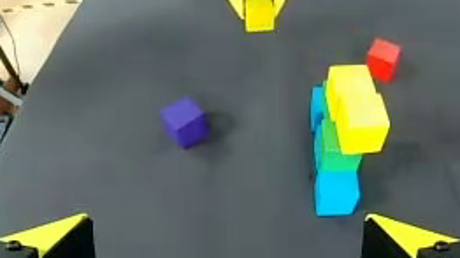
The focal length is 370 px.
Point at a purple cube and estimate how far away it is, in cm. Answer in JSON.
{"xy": [185, 120], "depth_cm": 32.9}
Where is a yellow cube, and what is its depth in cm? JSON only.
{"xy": [258, 6], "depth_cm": 40.5}
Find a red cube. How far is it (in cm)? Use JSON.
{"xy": [383, 55], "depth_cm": 37.1}
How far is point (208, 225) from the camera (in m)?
0.287
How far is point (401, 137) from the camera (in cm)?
33.1
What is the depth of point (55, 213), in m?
0.299
